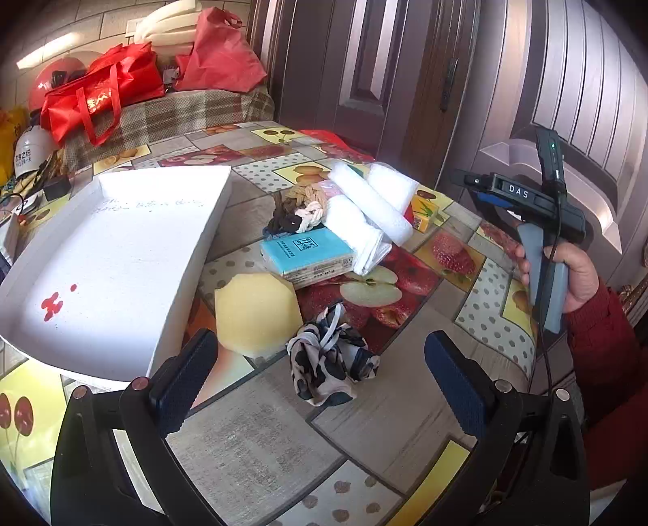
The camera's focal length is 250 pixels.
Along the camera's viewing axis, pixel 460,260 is 29.5 centimetres out.
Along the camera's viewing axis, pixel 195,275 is 18.9 centimetres out.
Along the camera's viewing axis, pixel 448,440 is 12.8 centimetres out.
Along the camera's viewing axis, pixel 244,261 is 23.8 centimetres out.
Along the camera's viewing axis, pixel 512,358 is 18.4 centimetres out.
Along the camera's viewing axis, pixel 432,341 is 9.8 centimetres out.
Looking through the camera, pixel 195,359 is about 8.4 centimetres away.
